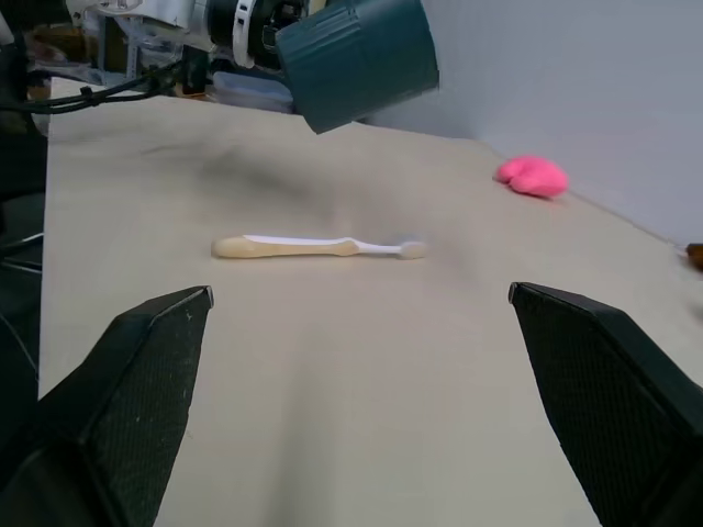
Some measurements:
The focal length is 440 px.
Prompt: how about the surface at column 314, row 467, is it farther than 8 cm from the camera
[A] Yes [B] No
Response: A

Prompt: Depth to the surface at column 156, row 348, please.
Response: 7 cm

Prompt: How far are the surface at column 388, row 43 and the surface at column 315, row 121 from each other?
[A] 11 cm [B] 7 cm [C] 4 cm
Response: B

